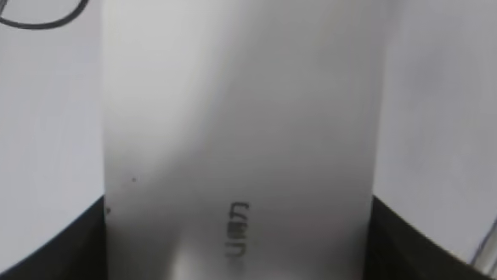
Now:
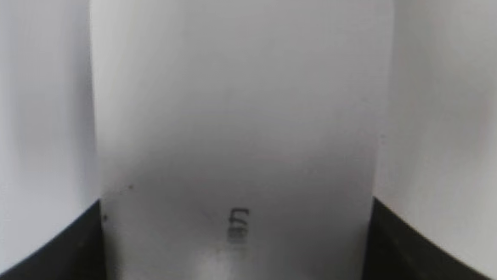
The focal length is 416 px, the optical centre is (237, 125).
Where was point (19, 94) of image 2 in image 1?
[400, 55]
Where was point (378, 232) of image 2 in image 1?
on the gripper
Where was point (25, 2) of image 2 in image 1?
[432, 12]
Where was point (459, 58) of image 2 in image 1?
out of view
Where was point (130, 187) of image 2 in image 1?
moved
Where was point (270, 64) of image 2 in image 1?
out of view
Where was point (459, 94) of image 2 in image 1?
out of view
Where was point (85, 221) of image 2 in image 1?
on the gripper
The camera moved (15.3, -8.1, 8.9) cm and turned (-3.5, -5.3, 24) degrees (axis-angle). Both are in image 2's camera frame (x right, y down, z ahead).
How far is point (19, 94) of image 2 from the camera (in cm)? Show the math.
Same point in image 1: (400, 55)
Lens distortion: small
Without the rotation = (400, 55) rotated by (3.5, 5.3, -24) degrees = (397, -46)
Disparity in x = 397 − 19 = 378 px
Pixels from centre = 397 − 237 = 160 px
Depth = (focal length × move right − pixels from centre × move ahead) / disparity = (416 × 15.3 − 160 × 8.9) / 378 = (6364.8 − 1424) / 378 = 4940.8 / 378 = 13.1 cm
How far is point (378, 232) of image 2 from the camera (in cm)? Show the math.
Same point in image 1: it moves with the camera, so can't triangulate
Estimated depth ≈ 9.2 cm
